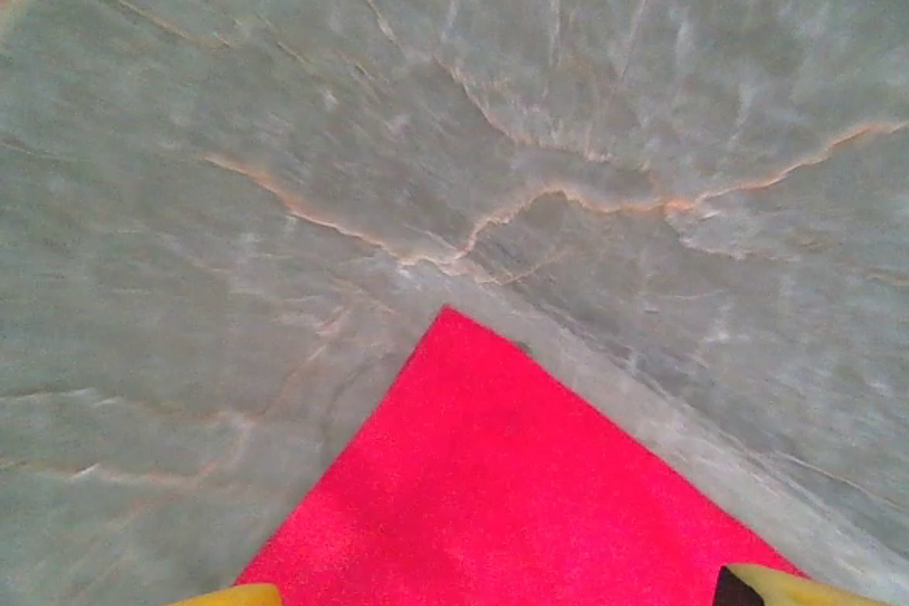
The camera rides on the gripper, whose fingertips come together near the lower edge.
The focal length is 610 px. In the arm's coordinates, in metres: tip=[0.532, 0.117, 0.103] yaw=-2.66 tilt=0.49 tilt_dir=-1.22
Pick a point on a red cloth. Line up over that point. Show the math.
Red cloth: at (493, 574)
Where the gripper would land: (479, 504)
Error right in the image ≈ 0.003 m
Error up in the image ≈ -0.020 m
Image right, in the arm's axes = (cos(yaw), sin(yaw)) = (cos(-2.66), sin(-2.66)) = (-0.886, -0.463)
Image up, in the arm's axes = (-sin(yaw), cos(yaw)) = (0.463, -0.886)
Move = error right × image right + error up × image up = 0.003 × (-0.886, -0.463) + (-0.020) × (0.463, -0.886) = (-0.012, 0.016) m
Target = tip + move = (0.532, 0.117) + (-0.012, 0.016) = (0.520, 0.133) m
Length of the move = √((-0.012)² + 0.016²) = 0.02000 m
Lined up to begin with (within 0.02 m)? 0.02000 ≥ 0.02, so no
